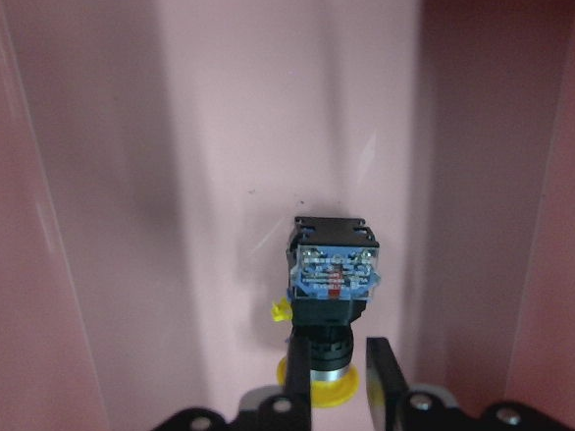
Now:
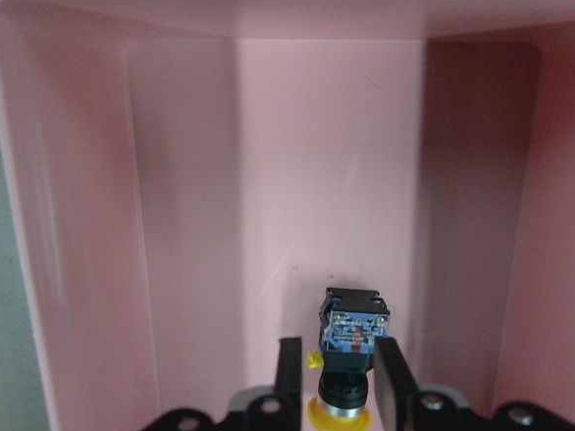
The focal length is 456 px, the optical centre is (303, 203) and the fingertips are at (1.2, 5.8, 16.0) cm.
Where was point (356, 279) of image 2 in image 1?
[335, 204]
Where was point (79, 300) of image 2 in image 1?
out of view
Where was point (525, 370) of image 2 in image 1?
[556, 324]
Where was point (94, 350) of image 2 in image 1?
out of view
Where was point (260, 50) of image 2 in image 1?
out of view
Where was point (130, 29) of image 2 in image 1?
out of view
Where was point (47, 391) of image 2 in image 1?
out of view
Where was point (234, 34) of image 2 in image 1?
out of view
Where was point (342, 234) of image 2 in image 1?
[313, 143]
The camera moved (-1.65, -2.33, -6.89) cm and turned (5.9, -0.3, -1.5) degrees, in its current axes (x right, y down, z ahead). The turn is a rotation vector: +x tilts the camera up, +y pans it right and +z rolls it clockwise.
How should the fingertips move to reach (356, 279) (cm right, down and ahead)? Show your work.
Match in image 1: (335, 204)
Lens distortion: small
Corrected for the turn = (335, 204) rotated by (-5.9, 0.3, 1.5) degrees = (337, 252)
Disparity in y = 252 - 279 = -27 px
Pixels from centre = 252 - 203 = 49 px
Depth = (focal length · move down - pixels from centre · move ahead) / disparity = (456 · (-2.33) - 49 · (-6.89)) / (-27) = (-1062.48 - (-337.61)) / (-27) = -724.87 / (-27) = 26.8 cm
Right of the camera = (x - centre x) · depth / focal length = (356 - 303) · 26.8 / 456 = 3.1 cm
Down from the camera = (y - centre y) · depth / focal length = (279 - 203) · 26.8 / 456 = 4.5 cm
Offset = (right, down, depth) - fingertips = (3.1, 4.5, 26.8) - (1.2, 5.8, 16.0) = (1.9, -1.3, 10.8) cm
Between the fingers? no
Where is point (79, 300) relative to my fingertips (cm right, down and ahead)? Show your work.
Match in image 1: out of view, so can't triangulate
Depth by eye ≈ 18.9 cm
Right of the camera = (x - centre x) · depth / focal length = (79 - 303) · 18.9 / 456 = -9.3 cm
Down from the camera = (y - centre y) · depth / focal length = (300 - 203) · 18.9 / 456 = 4.0 cm
Offset = (right, down, depth) - fingertips = (-9.3, 4.0, 18.9) - (1.2, 5.8, 16.0) = (-10.5, -1.8, 2.9) cm
Between the fingers? no
